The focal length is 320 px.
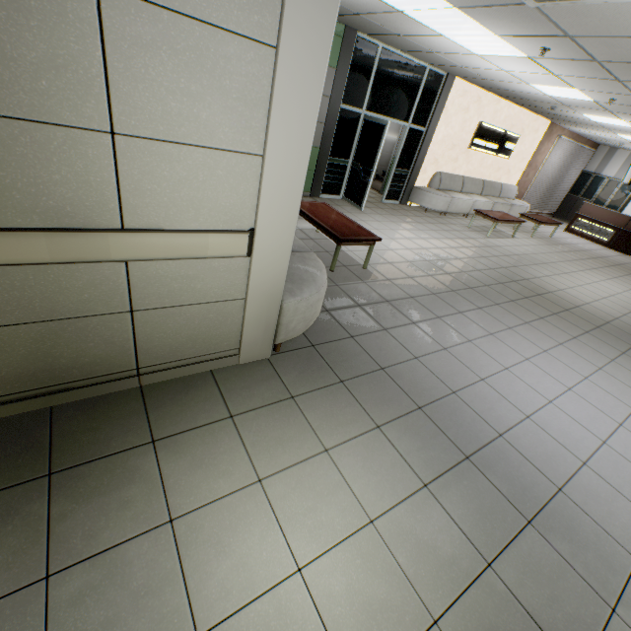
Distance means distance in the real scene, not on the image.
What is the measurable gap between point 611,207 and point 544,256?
8986 mm

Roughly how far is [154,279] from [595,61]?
647 cm

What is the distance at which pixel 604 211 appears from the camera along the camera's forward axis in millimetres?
11680

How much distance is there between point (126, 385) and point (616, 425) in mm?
4488

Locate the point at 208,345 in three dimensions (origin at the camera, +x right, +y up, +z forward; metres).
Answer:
(-0.82, -0.23, 2.42)

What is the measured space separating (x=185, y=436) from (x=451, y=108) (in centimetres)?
1025

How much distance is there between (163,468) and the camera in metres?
1.85

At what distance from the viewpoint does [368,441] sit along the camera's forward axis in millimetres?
2332

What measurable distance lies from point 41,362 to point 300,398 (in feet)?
5.47

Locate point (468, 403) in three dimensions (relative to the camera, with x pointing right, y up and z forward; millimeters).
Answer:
(1421, -818, 2924)

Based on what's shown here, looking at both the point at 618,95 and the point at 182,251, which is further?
the point at 618,95

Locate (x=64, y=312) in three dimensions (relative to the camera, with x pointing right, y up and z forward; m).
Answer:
(-1.38, 0.02, 1.74)

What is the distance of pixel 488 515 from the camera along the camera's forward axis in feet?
6.80

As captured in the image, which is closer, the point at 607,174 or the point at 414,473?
the point at 414,473

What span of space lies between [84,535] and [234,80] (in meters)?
2.32

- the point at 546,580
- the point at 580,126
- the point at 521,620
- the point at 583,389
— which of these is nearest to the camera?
the point at 521,620

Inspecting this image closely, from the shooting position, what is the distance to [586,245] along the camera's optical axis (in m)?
11.2

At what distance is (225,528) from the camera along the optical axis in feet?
5.49

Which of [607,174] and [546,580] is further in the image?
[607,174]

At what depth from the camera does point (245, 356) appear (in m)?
2.66

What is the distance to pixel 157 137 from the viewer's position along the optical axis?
4.94 feet

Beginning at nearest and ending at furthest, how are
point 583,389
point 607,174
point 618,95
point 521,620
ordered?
point 521,620 < point 583,389 < point 618,95 < point 607,174

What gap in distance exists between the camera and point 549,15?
11.3 feet
